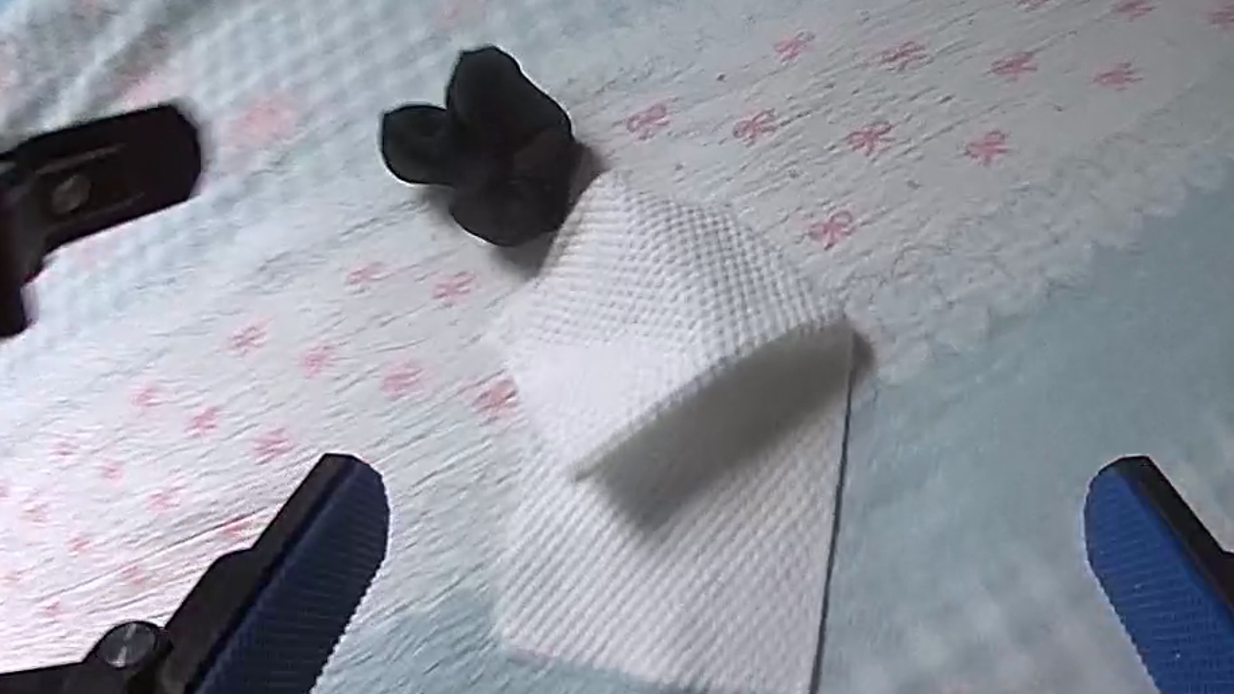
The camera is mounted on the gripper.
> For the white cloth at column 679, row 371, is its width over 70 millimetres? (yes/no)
Yes
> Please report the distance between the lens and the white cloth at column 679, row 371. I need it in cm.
Depth: 22.3 centimetres.
